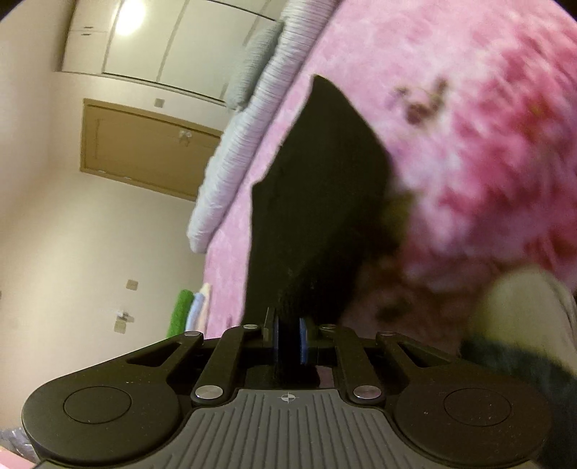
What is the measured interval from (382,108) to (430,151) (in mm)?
134

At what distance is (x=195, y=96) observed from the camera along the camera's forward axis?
200.3 cm

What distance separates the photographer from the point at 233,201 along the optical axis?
1.17m

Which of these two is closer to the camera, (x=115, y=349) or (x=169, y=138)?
(x=115, y=349)

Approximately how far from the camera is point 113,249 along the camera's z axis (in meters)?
2.00

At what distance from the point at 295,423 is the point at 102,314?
2.19m

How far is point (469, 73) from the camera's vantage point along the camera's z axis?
0.17 m

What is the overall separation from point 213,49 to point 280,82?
1530mm

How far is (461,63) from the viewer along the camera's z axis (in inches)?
7.20

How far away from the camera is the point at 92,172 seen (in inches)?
90.89

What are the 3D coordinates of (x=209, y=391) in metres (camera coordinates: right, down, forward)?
(-0.019, 0.034, 0.056)

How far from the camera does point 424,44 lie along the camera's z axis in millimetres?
239

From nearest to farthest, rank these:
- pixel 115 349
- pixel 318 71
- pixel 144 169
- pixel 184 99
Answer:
pixel 318 71
pixel 115 349
pixel 184 99
pixel 144 169

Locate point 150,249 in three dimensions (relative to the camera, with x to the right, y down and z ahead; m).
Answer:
(-1.262, 0.004, 2.194)

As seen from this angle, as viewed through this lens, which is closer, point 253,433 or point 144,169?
point 253,433

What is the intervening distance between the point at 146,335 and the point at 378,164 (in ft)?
6.57

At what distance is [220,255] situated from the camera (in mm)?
1121
